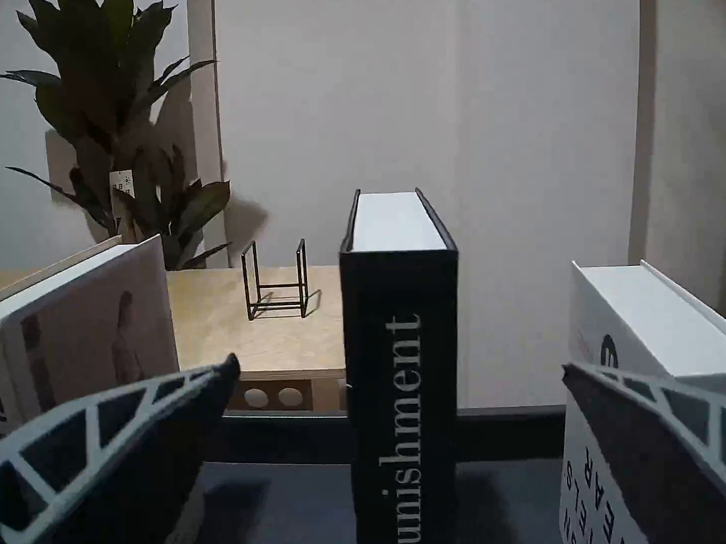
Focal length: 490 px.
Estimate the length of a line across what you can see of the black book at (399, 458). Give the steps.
Real size: about 3.8 cm
Edges: (354, 458), (454, 458)
Apparent size = 454 - 354 = 100 px
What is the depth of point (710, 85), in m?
1.613
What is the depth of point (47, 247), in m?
1.621
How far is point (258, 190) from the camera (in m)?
1.633
